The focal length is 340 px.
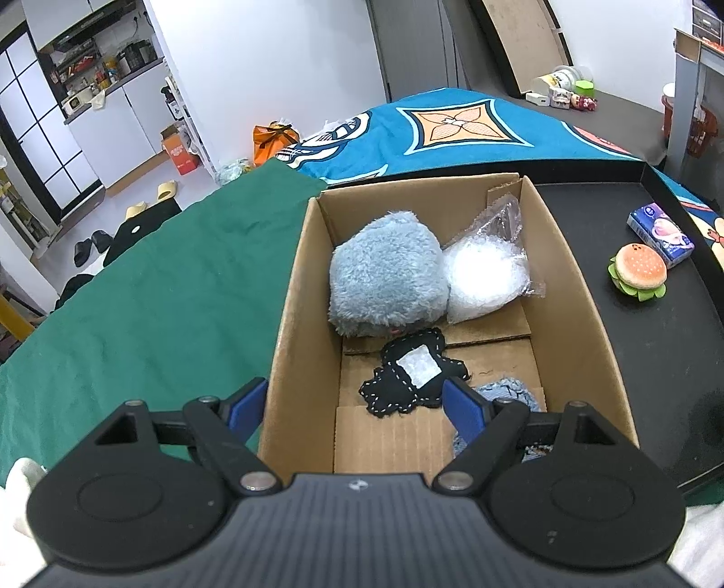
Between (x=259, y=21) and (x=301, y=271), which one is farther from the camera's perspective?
(x=259, y=21)

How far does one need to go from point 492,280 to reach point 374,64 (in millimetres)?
1592

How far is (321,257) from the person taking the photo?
217 millimetres

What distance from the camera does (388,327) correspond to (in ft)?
0.739

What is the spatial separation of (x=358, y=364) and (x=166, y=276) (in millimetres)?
293

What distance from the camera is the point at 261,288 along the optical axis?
0.327m

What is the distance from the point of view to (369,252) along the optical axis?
193 millimetres

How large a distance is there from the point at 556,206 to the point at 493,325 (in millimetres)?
180

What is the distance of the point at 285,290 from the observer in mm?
317

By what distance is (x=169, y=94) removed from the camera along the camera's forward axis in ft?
3.853

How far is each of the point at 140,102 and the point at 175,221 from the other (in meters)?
2.050

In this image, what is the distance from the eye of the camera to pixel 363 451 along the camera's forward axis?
0.195 metres

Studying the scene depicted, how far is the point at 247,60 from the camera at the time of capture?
1058 mm

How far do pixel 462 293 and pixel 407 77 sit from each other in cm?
146.9

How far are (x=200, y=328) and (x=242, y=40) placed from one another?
4.260 ft

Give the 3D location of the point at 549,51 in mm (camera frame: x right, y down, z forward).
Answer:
(517, -671, 600)

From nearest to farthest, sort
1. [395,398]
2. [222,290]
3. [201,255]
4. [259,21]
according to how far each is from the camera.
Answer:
[395,398]
[222,290]
[201,255]
[259,21]

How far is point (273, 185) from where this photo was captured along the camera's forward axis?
456mm

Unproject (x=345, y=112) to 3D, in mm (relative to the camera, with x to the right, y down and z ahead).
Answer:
(-52, -900, 1423)

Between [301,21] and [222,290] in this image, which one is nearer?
[222,290]

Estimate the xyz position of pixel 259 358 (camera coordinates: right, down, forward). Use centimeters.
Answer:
(-8.2, 4.8, 27.4)

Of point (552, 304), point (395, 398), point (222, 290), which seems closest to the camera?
point (552, 304)
